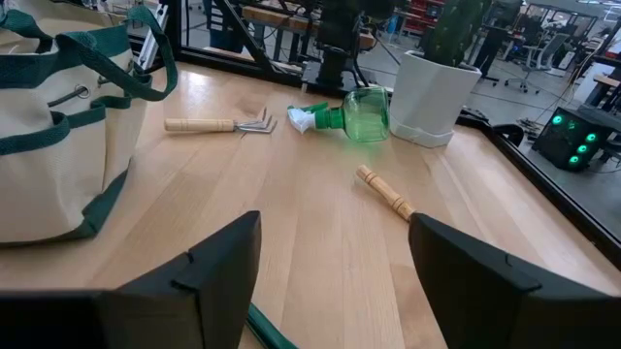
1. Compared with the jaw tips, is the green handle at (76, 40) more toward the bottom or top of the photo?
top
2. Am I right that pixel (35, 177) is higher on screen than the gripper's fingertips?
yes
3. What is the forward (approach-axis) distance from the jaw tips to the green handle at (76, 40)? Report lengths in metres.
about 0.120 metres
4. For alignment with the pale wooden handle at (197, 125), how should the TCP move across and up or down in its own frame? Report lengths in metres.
left 0.163 metres; down 0.034 metres
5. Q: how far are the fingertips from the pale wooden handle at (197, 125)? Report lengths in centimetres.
about 36.9 centimetres
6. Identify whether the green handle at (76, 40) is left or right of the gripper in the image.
left
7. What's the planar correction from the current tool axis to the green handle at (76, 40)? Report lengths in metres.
left 0.159 metres; up 0.065 metres
